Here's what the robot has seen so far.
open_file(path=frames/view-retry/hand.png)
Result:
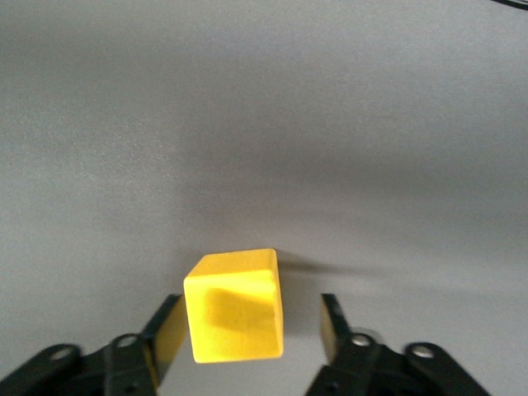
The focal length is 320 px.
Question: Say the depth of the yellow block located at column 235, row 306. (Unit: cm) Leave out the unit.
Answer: 17.1

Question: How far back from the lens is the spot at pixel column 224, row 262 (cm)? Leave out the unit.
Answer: 19.4

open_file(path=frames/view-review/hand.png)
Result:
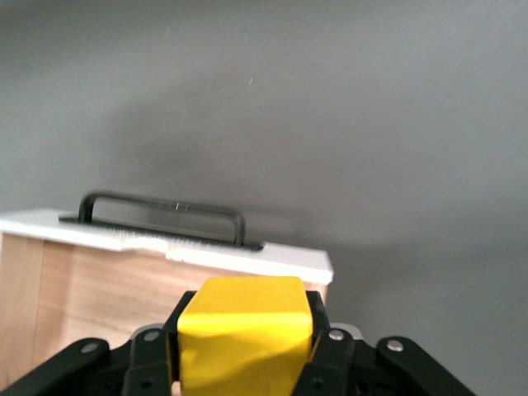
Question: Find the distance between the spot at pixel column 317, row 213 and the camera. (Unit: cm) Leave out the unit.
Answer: 43.1

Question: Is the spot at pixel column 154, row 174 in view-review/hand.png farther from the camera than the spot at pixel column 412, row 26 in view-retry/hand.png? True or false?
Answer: True.

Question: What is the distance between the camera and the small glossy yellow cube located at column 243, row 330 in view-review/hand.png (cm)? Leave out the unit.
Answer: 12.2

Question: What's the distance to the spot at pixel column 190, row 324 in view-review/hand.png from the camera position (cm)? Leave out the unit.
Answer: 12.0

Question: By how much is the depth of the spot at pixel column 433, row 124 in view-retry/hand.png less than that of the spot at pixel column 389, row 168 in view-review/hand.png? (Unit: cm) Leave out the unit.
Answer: 21.0

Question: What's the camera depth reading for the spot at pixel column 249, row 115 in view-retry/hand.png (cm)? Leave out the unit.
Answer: 20.9

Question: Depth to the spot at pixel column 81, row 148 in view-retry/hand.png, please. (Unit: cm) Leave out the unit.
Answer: 21.4

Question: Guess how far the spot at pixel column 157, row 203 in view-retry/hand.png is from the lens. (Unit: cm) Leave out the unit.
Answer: 21.6

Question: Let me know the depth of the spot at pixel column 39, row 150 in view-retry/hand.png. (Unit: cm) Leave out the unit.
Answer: 21.5

